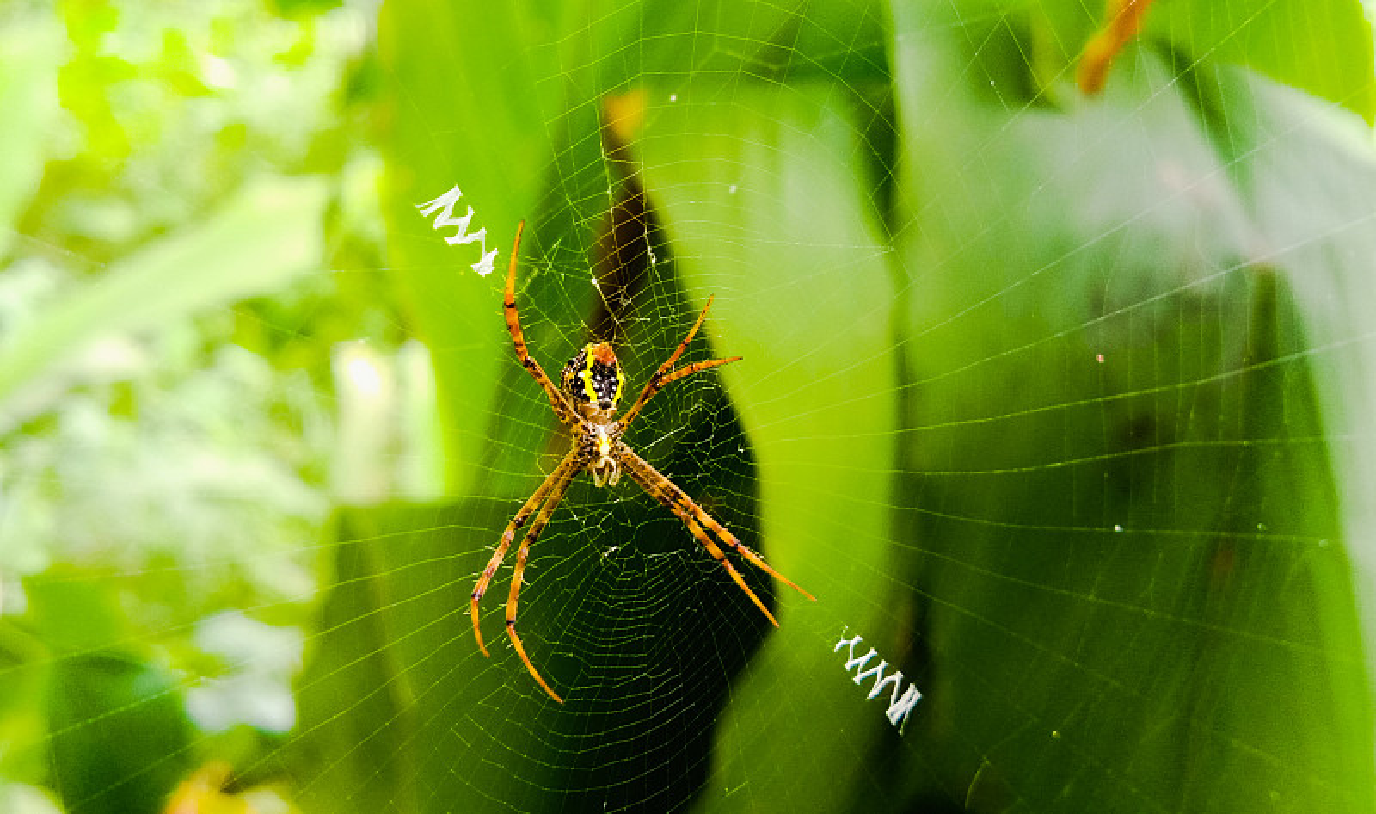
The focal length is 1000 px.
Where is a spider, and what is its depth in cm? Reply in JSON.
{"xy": [601, 458], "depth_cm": 9.2}
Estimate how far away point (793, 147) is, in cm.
7.4
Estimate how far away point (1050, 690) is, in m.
0.075
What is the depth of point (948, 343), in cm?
7.2
